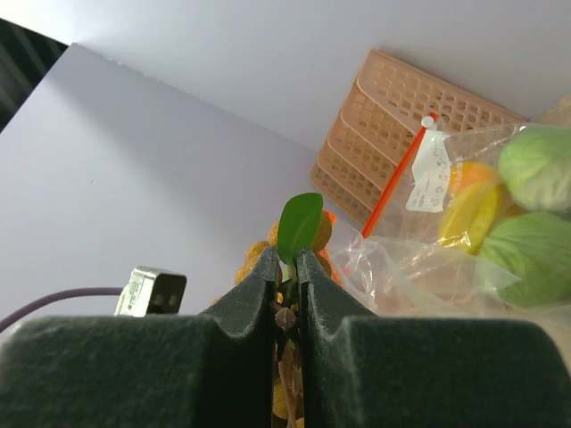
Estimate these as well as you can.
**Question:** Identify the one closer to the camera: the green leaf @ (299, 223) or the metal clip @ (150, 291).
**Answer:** green leaf

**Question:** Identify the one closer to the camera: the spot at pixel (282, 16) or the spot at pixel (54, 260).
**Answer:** spot at pixel (282, 16)

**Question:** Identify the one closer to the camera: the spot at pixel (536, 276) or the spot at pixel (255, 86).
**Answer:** spot at pixel (536, 276)

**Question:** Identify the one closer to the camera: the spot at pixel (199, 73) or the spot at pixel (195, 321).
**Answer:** spot at pixel (195, 321)

